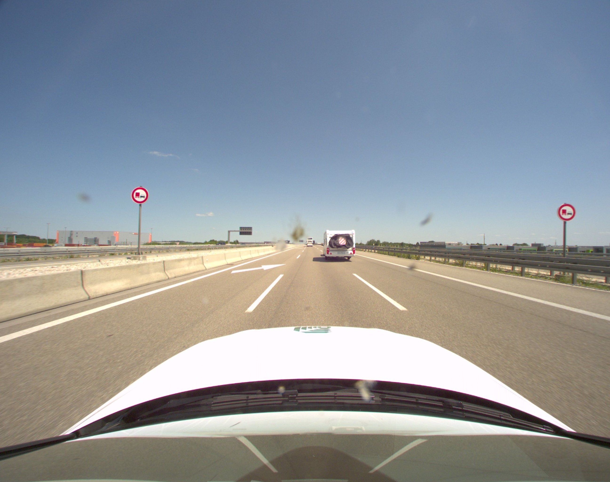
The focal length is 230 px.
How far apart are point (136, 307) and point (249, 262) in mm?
12878

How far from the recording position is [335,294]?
21.5 ft

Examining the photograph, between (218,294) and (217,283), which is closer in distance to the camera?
(218,294)

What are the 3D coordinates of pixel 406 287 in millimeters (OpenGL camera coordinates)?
(3187, -1566, -7499)

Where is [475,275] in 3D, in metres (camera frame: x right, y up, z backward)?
(7.47, -1.57, -10.25)

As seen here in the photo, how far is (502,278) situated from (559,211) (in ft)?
13.0

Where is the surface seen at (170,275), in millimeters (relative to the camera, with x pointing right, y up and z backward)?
(-6177, -1546, -10117)

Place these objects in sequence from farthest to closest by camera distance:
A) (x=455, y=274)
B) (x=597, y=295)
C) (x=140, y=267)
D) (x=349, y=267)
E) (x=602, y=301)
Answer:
(x=349, y=267)
(x=455, y=274)
(x=140, y=267)
(x=597, y=295)
(x=602, y=301)

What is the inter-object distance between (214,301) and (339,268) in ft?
27.8

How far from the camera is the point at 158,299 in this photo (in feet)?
20.8

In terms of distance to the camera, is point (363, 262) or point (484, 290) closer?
point (484, 290)

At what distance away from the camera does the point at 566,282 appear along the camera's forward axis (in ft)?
29.0

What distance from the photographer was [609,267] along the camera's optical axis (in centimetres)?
721

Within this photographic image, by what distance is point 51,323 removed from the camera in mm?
4450

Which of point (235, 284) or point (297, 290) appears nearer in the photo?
point (297, 290)

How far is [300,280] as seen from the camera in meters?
9.20

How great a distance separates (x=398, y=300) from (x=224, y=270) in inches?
404

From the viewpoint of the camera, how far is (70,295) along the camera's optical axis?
5889mm

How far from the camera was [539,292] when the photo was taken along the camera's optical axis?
666 cm

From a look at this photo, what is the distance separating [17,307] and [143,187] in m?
6.71

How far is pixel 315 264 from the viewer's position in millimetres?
15859

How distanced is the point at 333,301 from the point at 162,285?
6.46 meters

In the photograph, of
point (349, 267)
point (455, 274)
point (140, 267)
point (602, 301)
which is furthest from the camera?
point (349, 267)
